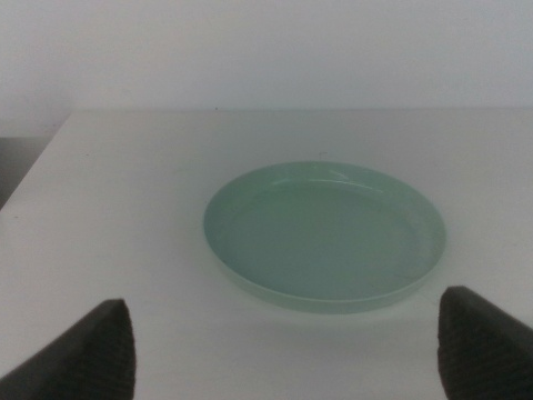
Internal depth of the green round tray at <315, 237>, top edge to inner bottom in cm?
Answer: 1.4
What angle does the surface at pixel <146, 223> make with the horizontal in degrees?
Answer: 0
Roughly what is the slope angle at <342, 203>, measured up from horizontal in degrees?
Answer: 1
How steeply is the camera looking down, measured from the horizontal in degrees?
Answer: 31
